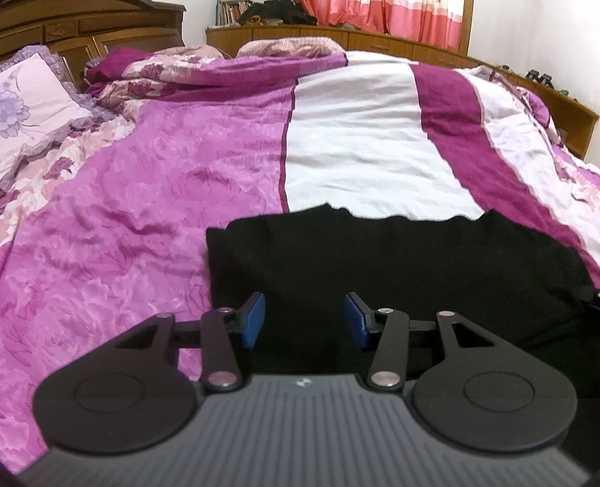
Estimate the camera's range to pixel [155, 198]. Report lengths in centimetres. 32.1
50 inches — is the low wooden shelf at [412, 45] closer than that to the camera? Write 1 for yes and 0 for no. 0
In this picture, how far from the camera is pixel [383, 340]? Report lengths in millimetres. 78
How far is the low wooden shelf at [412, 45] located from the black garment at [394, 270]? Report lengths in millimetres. 2358
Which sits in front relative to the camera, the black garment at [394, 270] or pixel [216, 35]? black garment at [394, 270]
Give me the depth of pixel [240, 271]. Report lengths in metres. 0.212
